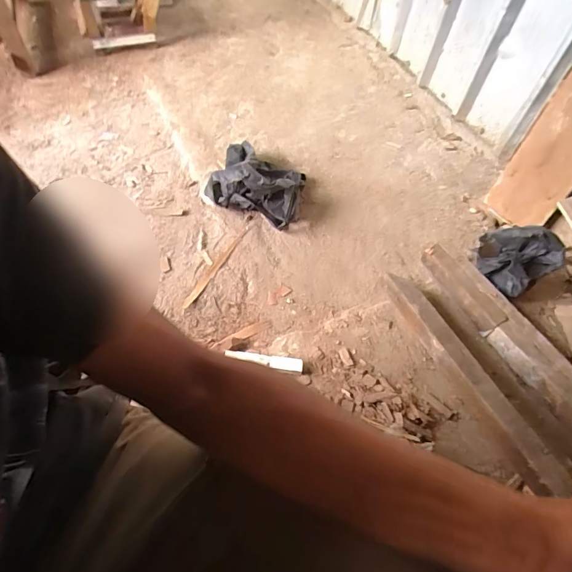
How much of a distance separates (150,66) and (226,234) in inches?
42.78

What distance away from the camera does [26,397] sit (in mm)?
348

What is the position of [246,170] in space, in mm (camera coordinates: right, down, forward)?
(-105, -306, 1033)

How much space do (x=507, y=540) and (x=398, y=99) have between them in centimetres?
166.2

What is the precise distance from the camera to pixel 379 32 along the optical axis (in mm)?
1884

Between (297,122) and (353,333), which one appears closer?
(353,333)

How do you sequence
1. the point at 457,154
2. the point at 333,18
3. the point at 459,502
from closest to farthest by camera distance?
the point at 459,502 → the point at 457,154 → the point at 333,18

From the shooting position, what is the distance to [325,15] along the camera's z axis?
201.5cm

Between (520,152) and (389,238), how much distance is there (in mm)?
441

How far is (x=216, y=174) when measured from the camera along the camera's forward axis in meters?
1.112

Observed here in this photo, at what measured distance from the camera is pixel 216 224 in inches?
44.54

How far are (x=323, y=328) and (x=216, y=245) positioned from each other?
1.268ft

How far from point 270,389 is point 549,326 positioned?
924 mm

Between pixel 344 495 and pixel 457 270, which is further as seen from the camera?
pixel 457 270

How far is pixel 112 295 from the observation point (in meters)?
0.283

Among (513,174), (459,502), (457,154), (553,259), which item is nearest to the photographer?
(459,502)

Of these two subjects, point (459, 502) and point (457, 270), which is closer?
point (459, 502)

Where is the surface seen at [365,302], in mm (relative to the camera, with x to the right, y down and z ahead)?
(206, 43, 1016)

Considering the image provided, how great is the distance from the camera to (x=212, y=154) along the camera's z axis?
129.1cm

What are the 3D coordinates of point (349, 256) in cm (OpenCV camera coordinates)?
(18.1, -8.3, 110.9)

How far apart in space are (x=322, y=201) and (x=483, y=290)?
0.548m

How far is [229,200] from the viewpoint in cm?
114.1

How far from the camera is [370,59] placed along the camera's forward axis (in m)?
1.742
